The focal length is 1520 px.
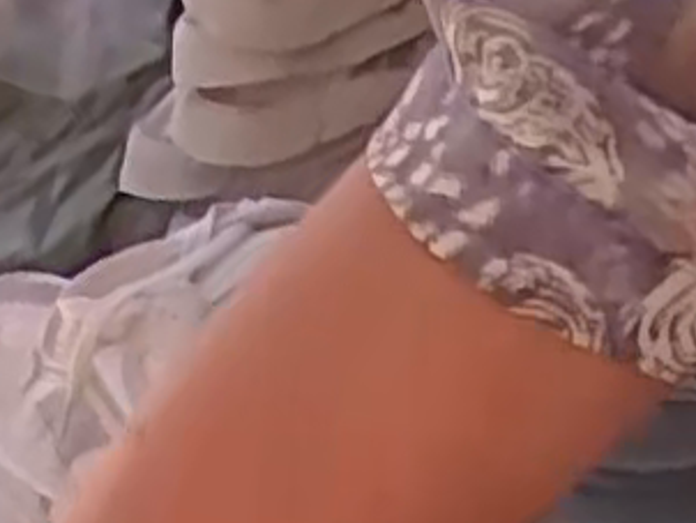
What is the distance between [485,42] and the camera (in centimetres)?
25.8

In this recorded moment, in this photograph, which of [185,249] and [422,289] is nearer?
[422,289]

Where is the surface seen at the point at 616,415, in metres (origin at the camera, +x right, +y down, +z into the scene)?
(0.050, 0.028, 0.282)

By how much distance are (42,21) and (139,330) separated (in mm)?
605

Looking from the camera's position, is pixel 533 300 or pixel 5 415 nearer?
pixel 533 300

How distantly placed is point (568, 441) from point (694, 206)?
6.0 cm

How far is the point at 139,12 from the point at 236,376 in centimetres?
88.3

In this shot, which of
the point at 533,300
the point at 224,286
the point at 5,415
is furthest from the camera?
the point at 5,415

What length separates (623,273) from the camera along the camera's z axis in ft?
0.855

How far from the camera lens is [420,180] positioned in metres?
0.266

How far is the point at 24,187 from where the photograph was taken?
1031mm

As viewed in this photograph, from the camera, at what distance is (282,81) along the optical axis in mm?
868

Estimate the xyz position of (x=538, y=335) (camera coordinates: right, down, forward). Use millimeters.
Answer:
(33, 13, 264)

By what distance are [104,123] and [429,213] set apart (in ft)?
2.811

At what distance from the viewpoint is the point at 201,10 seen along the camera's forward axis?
34.08 inches

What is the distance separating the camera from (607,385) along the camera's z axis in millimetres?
276

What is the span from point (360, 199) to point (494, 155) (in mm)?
30

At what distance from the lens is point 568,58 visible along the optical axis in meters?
0.250

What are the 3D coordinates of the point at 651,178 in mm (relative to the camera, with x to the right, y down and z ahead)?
(48, -13, 240)

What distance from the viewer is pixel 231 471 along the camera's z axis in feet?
0.889

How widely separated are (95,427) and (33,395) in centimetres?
6.2

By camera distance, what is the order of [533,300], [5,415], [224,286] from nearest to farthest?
[533,300] → [224,286] → [5,415]
